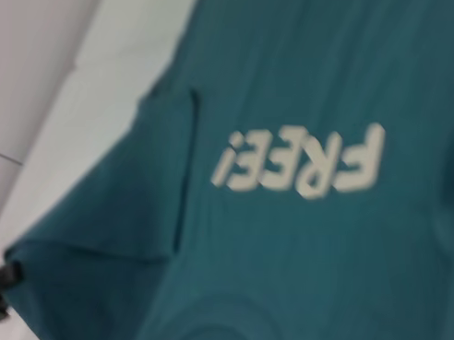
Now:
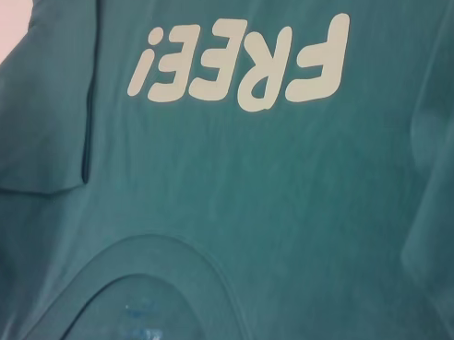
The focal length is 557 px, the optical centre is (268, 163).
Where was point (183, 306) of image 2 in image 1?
out of view
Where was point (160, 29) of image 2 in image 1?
[238, 133]
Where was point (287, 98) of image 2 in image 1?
[335, 188]
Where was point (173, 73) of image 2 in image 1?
[248, 167]
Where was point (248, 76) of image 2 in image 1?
[305, 171]
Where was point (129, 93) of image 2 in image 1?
[213, 182]
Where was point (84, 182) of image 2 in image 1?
[175, 252]
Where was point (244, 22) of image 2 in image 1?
[303, 128]
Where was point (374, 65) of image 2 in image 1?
[399, 165]
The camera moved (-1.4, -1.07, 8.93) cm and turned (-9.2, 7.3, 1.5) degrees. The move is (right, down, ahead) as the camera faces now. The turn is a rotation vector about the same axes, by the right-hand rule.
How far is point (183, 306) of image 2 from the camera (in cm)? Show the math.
Match in image 1: out of view, so can't triangulate
Estimated depth ≈ 30.3 cm
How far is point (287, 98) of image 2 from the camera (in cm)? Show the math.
Match in image 1: (335, 188)
Lens distortion: small
Without the rotation = (335, 188) rotated by (9.2, -7.3, -1.5) degrees = (263, 97)
Shift in x = 263 - 287 = -24 px
Pixels from centre = 263 - 268 = -5 px
Depth = (focal length × move right - pixels from centre × move ahead) / shift = (557 × (-1.4) - (-5) × 8.93) / (-24) = (-779.8 - (-44.65)) / (-24) = -735.15 / (-24) = 30.6 cm
